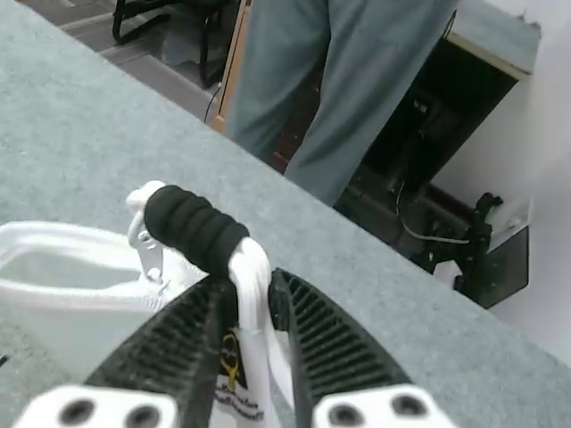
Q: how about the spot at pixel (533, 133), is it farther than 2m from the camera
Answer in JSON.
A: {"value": false}
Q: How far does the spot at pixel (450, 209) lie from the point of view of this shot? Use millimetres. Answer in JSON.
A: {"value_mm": 1756}
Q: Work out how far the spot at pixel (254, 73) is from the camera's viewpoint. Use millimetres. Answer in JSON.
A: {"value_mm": 893}
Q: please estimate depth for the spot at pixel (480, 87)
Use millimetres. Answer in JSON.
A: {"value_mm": 1303}
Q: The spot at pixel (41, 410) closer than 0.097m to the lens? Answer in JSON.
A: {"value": true}
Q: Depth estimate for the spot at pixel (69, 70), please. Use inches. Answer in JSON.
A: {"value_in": 22.5}
